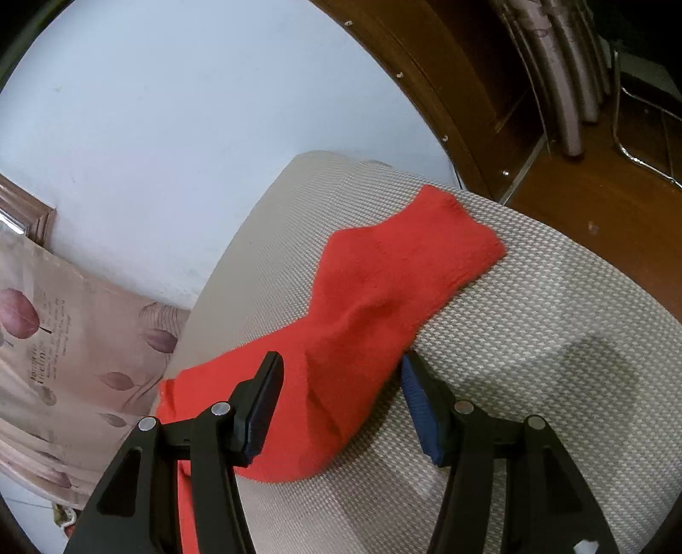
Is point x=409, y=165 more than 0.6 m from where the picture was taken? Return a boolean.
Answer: False
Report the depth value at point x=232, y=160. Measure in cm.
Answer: 35
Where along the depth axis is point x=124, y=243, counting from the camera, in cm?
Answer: 32
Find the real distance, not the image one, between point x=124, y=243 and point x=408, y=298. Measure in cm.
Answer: 44
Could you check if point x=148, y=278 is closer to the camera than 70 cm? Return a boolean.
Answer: True
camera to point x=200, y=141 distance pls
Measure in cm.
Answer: 31
